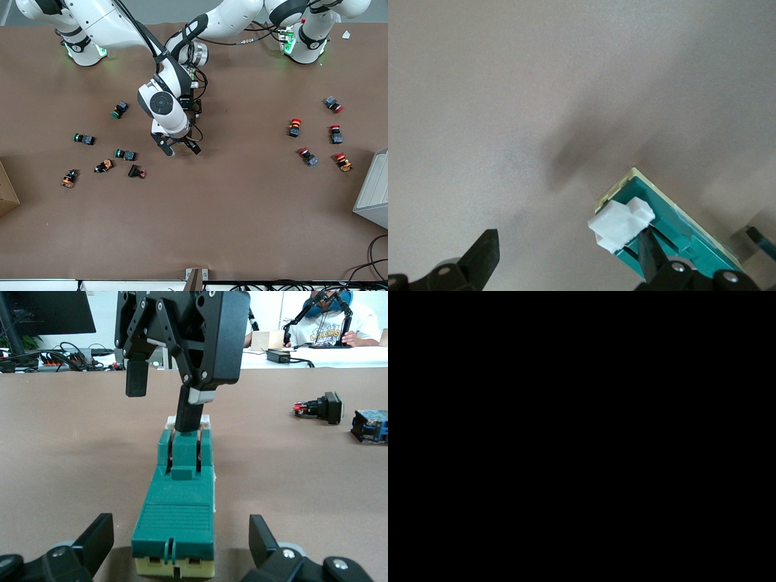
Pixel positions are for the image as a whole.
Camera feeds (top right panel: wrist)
- Could you estimate how far the switch at (673, 233) is from the fingertips of the gripper (centimetres)? A rough figure will do.
- 7 cm
